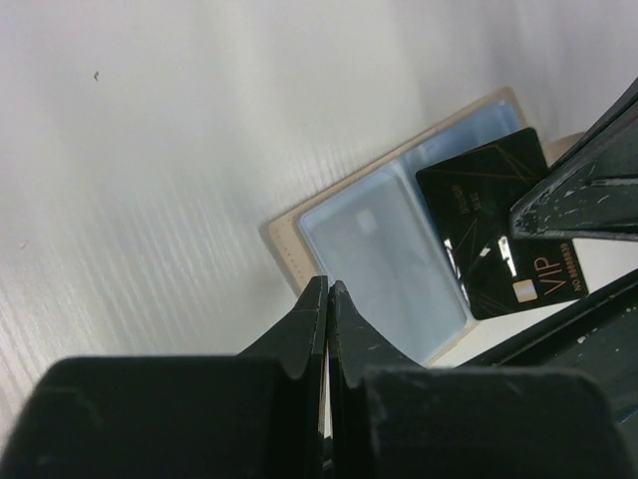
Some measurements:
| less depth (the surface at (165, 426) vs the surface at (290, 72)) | The surface at (165, 426). |
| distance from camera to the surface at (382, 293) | 19.2 centimetres. |
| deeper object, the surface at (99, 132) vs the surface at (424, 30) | The surface at (424, 30). |
